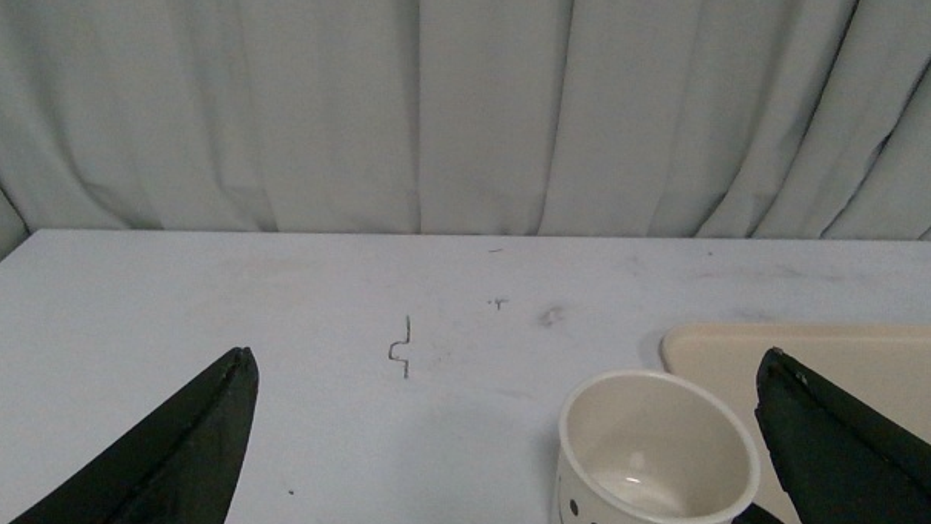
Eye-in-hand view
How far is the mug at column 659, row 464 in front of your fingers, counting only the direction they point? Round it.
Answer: 17 centimetres.
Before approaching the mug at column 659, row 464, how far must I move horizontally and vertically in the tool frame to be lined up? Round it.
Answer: Right: 13 centimetres / down: 24 centimetres.
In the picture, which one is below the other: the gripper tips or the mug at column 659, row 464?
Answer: The mug at column 659, row 464.
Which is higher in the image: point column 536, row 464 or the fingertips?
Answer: The fingertips.
